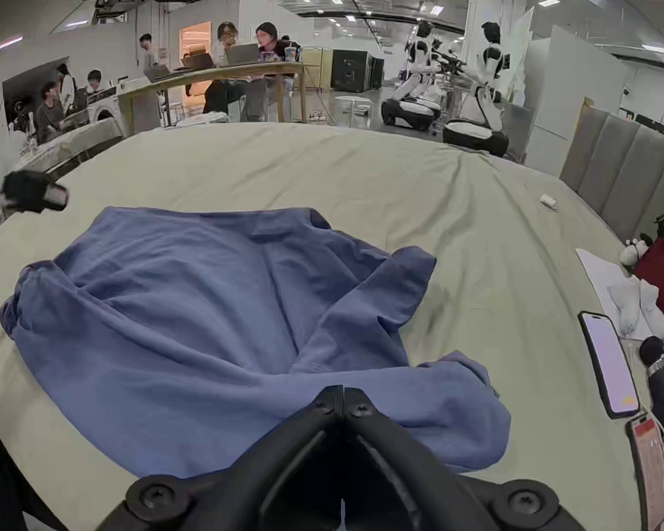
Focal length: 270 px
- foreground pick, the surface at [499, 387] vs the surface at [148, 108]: The surface at [499, 387]
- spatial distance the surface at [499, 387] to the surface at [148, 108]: 126 inches
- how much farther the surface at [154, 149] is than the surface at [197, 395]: 23 inches
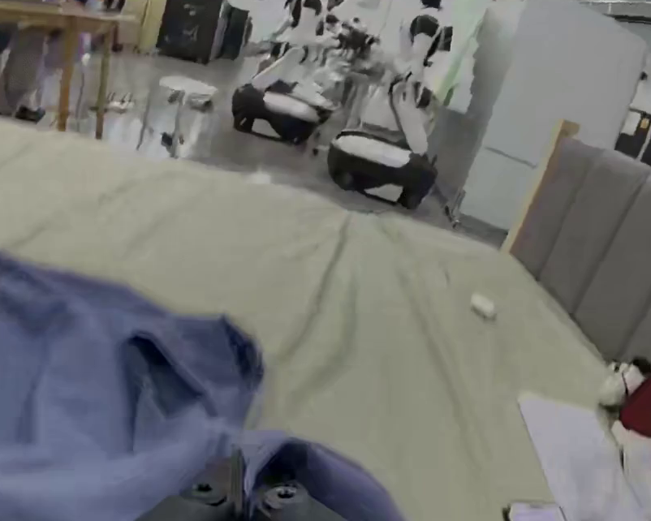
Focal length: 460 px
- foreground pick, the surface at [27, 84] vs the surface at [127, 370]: The surface at [127, 370]
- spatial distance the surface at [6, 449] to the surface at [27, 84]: 93 inches
